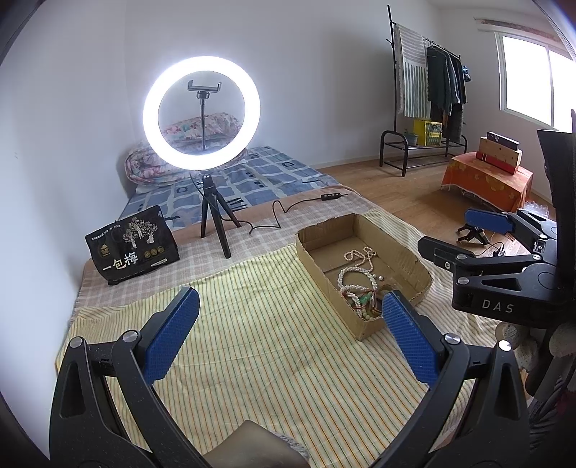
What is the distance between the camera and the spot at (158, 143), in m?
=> ~0.388 metres
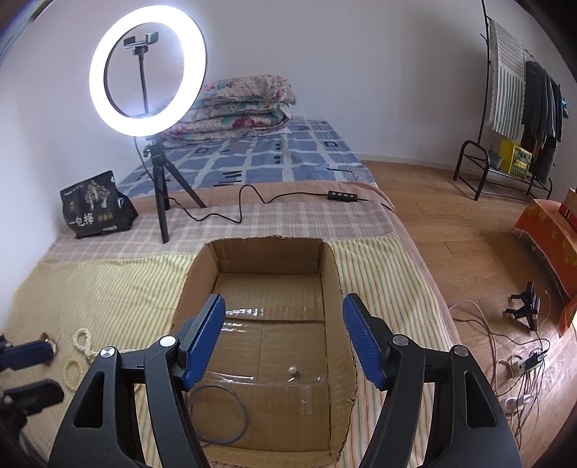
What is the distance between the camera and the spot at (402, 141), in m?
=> ~1.429 metres
